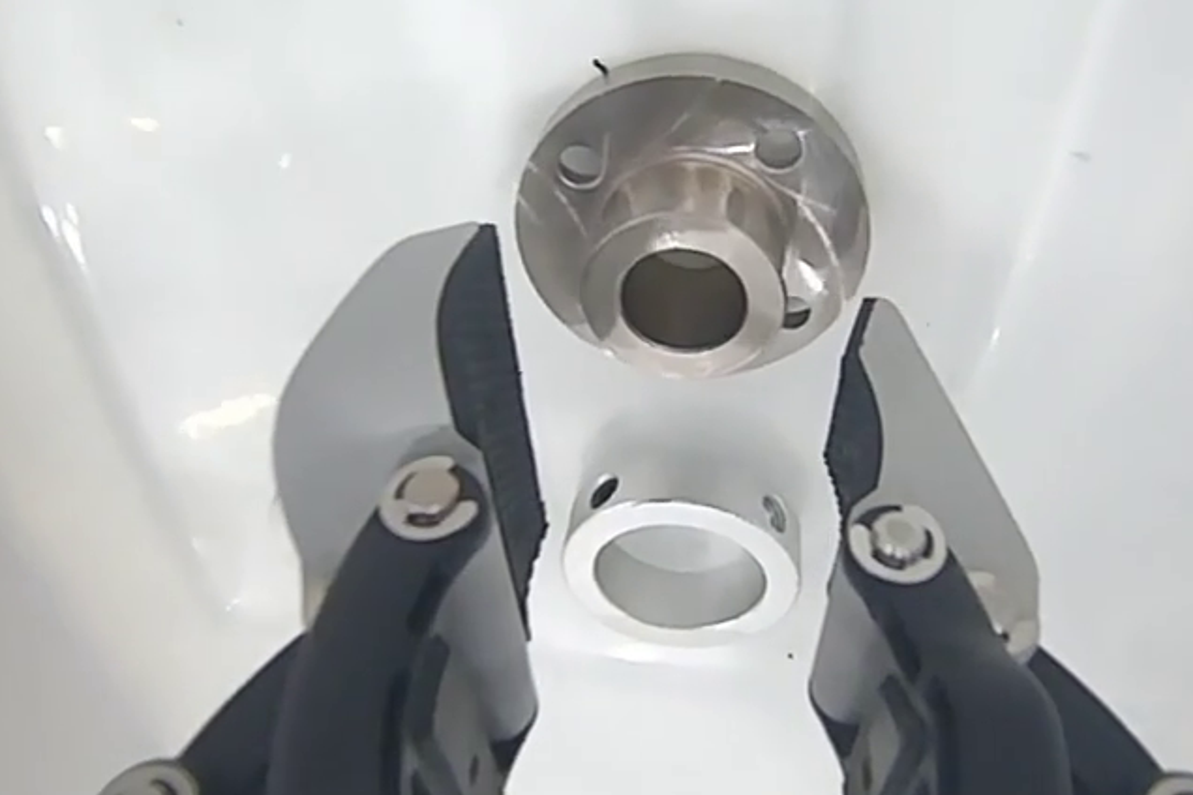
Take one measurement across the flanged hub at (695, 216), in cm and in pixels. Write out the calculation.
Real size ≈ 5.2 cm
Endpoints: (514, 216), (869, 216)
Size in pixels = 869 - 514 = 355 px
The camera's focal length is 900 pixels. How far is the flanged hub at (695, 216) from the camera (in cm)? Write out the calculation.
Distance from the camera = focal length * real size / size in pixels = 900 * 5.2 / 355 = 13.2 cm
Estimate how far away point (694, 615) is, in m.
0.195
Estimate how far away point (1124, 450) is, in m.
0.174
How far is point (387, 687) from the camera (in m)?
0.073
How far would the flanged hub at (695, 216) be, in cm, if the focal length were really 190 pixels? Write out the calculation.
Distance from the camera = focal length * real size / size in pixels = 190 * 5.2 / 355 = 2.8 cm
